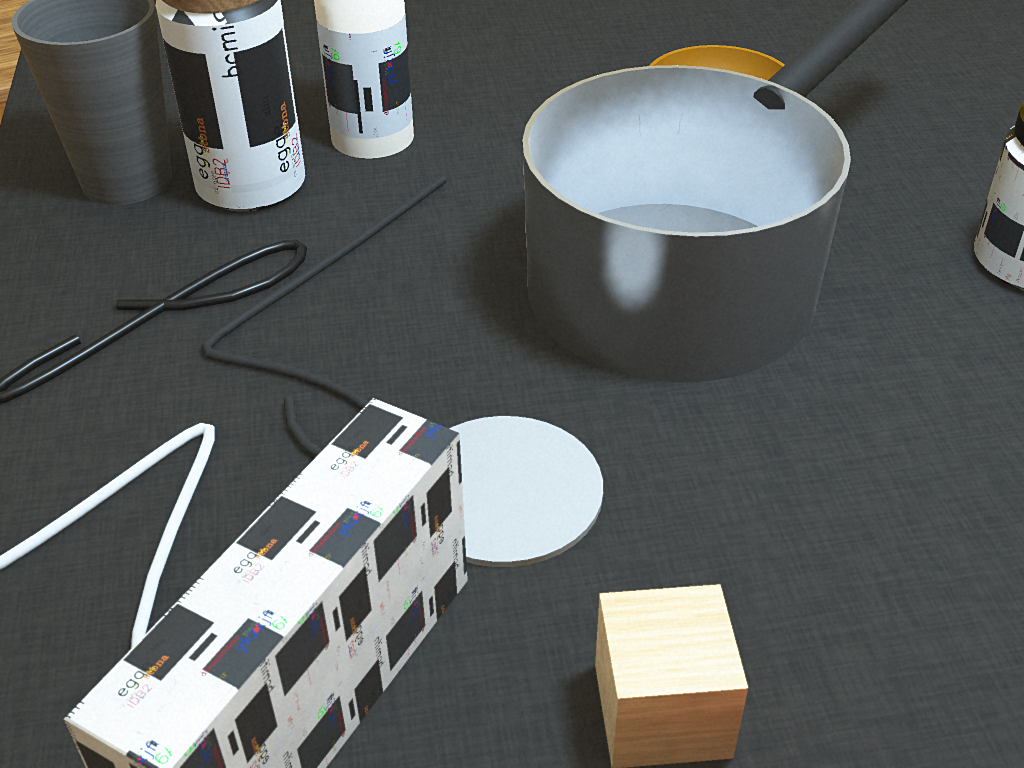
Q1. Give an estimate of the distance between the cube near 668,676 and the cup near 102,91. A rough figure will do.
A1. Estimated: 19 inches.

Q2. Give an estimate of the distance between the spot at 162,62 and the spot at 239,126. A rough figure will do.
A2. Estimated: 9 inches.

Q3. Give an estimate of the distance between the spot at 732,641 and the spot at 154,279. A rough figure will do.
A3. Estimated: 16 inches.

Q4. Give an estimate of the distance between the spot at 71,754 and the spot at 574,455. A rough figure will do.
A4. Estimated: 10 inches.

